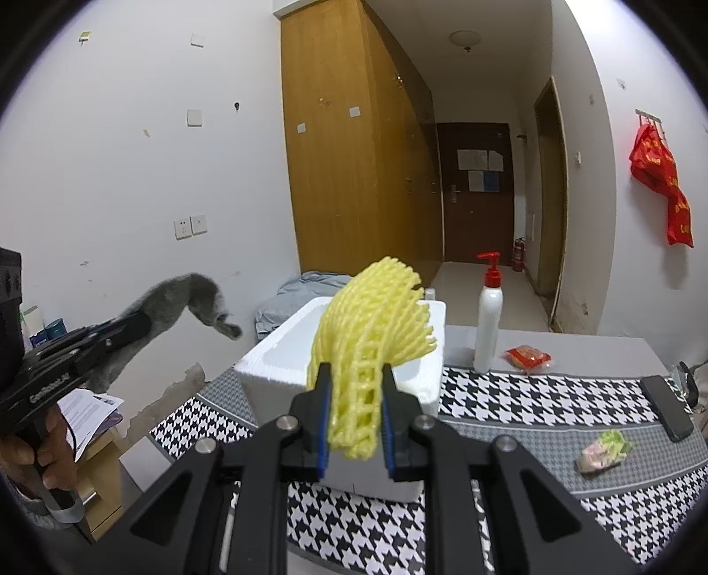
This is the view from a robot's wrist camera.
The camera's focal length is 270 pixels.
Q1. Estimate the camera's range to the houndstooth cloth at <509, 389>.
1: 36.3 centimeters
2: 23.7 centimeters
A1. 1

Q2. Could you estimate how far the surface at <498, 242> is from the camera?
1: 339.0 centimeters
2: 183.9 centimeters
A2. 1

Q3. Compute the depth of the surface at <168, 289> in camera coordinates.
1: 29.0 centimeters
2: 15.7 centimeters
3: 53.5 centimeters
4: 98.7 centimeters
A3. 2

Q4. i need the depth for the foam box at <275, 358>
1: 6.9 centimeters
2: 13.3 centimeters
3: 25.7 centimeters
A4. 3

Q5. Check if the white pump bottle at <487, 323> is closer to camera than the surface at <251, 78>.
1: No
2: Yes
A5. 2

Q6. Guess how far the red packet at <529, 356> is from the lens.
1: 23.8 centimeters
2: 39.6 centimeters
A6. 2

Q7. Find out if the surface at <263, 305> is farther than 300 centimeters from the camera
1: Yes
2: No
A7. 2

